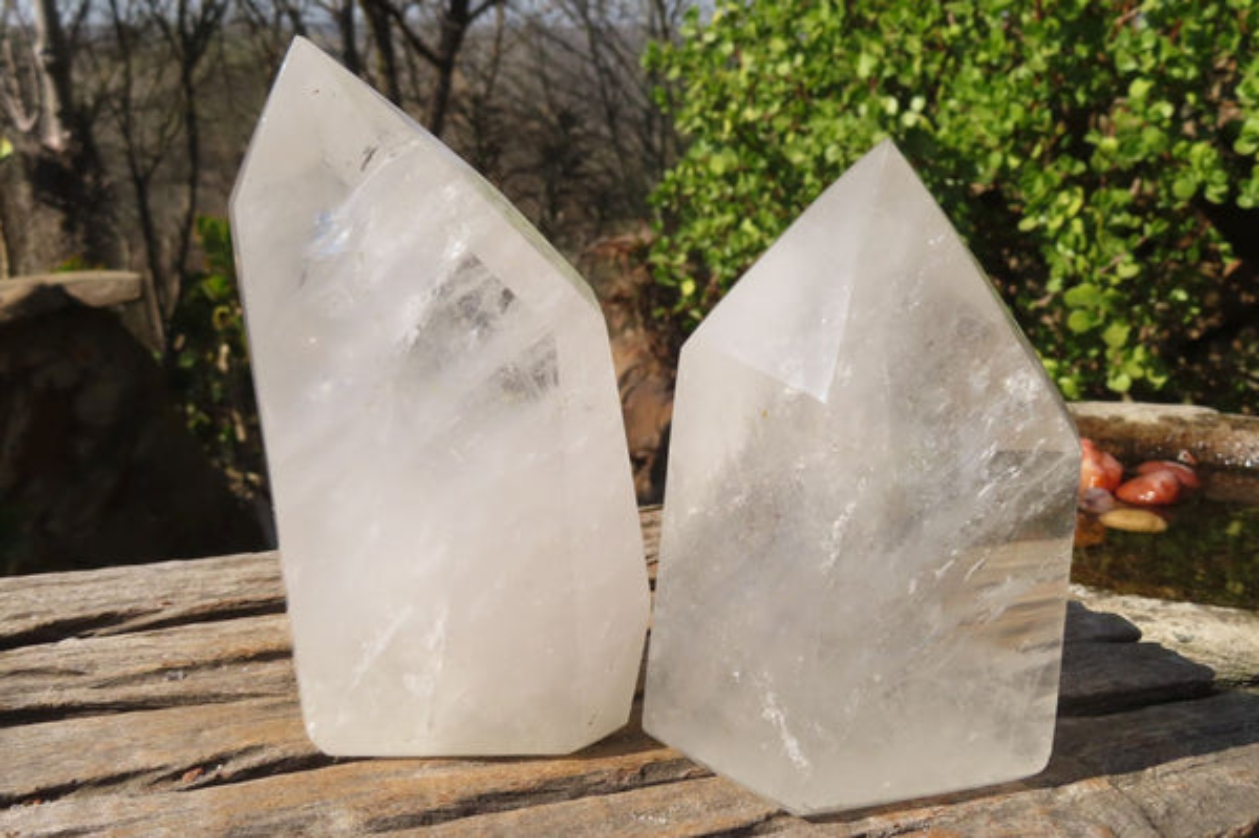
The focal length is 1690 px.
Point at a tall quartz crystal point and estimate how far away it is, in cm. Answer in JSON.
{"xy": [433, 444], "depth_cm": 37.8}
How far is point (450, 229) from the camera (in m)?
0.376
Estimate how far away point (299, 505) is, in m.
0.383
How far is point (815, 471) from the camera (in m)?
0.363
